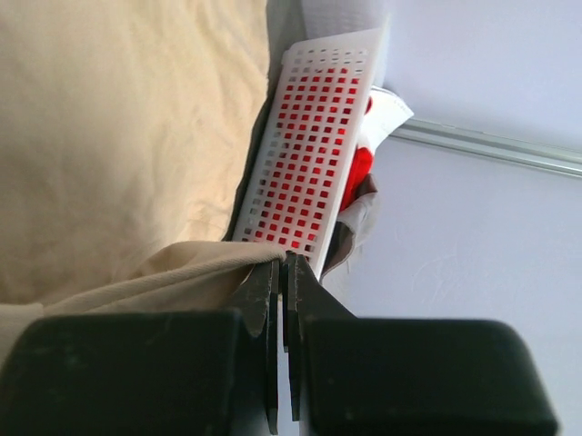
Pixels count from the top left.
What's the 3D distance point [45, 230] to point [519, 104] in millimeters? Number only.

533

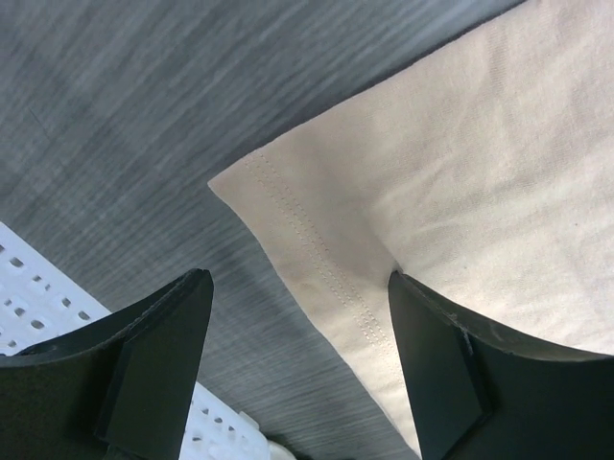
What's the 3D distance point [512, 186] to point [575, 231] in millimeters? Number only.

30

